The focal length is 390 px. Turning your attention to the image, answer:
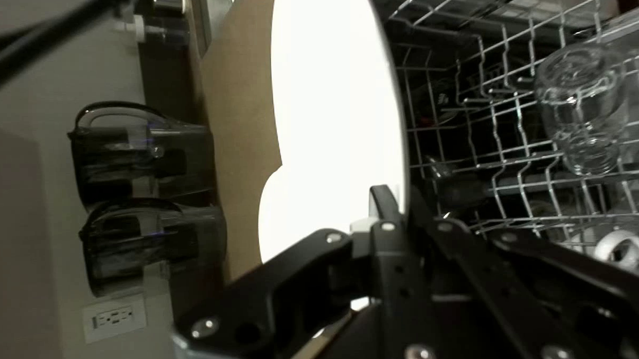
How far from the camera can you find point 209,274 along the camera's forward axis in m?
0.964

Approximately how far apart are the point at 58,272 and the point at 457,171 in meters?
0.834

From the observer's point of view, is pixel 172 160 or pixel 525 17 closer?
pixel 525 17

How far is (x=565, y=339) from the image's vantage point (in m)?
0.072

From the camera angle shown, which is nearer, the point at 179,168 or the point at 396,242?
the point at 396,242

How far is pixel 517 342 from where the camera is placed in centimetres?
7.3

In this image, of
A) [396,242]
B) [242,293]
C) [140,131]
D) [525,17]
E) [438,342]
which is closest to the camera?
[438,342]

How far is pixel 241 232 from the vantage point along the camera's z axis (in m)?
0.745

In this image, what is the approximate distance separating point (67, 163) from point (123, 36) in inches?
13.16

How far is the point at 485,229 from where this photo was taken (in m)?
0.619

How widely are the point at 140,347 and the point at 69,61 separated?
0.670 metres

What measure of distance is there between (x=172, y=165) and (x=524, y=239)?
811 millimetres

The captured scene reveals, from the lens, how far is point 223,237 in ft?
2.715

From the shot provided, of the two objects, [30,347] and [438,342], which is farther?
[30,347]

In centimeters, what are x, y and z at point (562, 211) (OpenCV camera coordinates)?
(33.5, 4.4, 52.9)

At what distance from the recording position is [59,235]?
0.846 metres

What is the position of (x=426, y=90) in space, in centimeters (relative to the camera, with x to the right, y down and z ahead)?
(17.9, -15.0, 64.6)

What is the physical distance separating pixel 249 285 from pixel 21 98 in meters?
0.989

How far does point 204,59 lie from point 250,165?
1.071ft

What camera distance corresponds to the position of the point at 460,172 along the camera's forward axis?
63.9 centimetres

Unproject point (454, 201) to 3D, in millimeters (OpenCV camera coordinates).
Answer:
(210, 34, 599)

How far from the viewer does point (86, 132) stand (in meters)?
0.734

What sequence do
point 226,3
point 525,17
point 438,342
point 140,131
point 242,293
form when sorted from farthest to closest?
point 140,131 → point 226,3 → point 525,17 → point 242,293 → point 438,342
